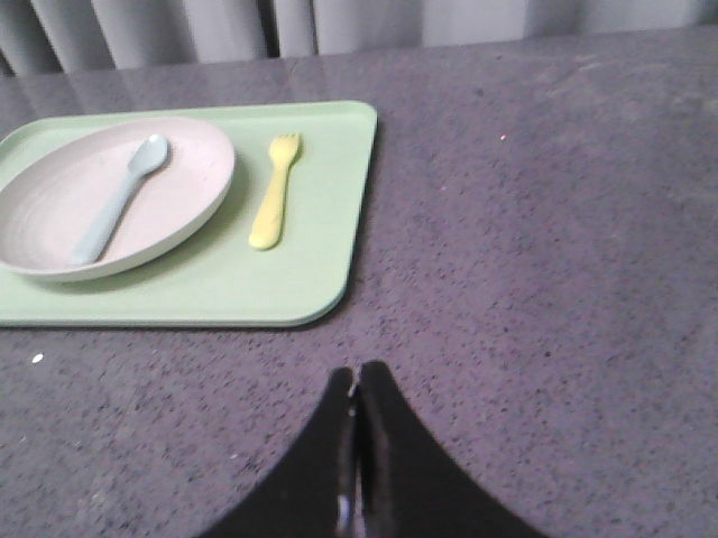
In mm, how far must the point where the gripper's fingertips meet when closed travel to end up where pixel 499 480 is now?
173

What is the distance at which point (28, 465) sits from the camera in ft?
0.981

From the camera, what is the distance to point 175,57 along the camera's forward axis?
0.698m

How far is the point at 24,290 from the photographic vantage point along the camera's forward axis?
0.402 m

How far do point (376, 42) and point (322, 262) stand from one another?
371 mm

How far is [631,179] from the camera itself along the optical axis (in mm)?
405

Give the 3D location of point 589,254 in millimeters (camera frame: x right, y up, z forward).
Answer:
(150, 1, 356)

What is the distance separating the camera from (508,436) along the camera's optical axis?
27.4cm

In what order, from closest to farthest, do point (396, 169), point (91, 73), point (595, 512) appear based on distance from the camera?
1. point (595, 512)
2. point (396, 169)
3. point (91, 73)

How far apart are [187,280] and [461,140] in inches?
9.97

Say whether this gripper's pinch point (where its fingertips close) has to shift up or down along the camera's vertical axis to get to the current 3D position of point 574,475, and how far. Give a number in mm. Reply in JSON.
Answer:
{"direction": "down", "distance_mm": 69}

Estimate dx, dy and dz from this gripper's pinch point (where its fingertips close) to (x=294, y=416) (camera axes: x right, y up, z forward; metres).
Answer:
(-0.036, -0.055, 0.183)

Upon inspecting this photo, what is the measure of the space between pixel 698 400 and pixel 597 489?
7.3 cm

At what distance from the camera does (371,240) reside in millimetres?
395

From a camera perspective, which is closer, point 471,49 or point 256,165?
point 256,165

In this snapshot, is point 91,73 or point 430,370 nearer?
point 430,370

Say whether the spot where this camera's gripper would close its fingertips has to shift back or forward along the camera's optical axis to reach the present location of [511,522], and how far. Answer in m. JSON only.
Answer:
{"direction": "back", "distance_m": 0.054}

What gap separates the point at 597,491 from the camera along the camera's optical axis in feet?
0.821

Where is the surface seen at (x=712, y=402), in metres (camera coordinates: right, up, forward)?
(0.176, -0.072, 0.274)

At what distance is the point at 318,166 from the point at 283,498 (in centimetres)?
41.6

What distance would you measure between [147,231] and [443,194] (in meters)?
0.230

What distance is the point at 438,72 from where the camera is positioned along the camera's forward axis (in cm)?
57.2

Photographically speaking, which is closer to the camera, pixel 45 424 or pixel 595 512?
pixel 595 512

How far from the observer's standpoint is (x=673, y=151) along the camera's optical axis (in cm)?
42.3

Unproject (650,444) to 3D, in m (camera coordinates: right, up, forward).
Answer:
(0.139, -0.089, 0.263)

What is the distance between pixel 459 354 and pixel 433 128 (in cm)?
24.9

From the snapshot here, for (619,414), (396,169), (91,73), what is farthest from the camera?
(91,73)
